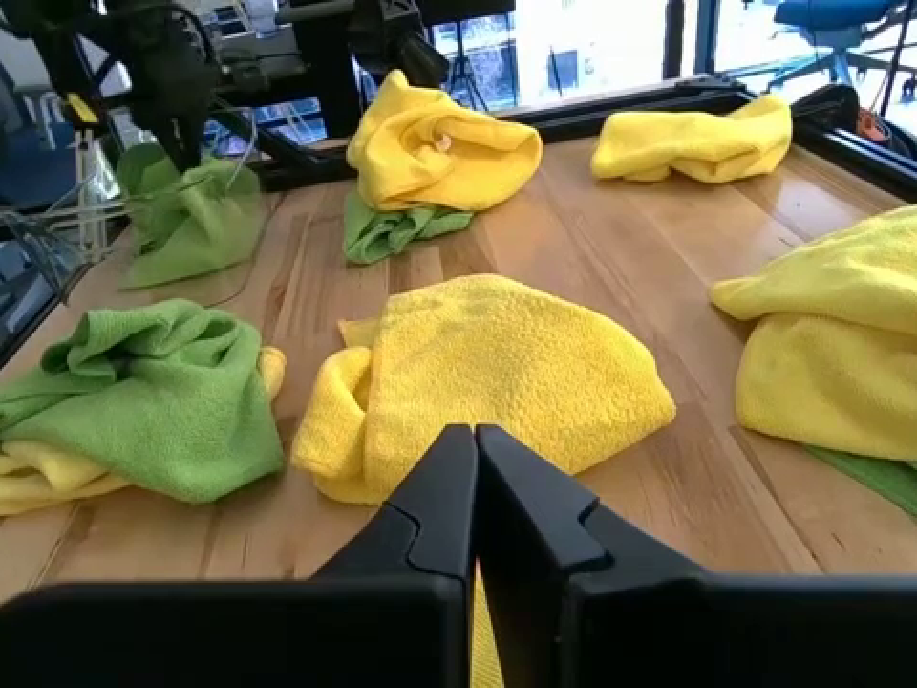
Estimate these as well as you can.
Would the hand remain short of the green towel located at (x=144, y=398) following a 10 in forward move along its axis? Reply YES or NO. NO
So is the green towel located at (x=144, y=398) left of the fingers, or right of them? left
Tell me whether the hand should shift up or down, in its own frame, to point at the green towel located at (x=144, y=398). down
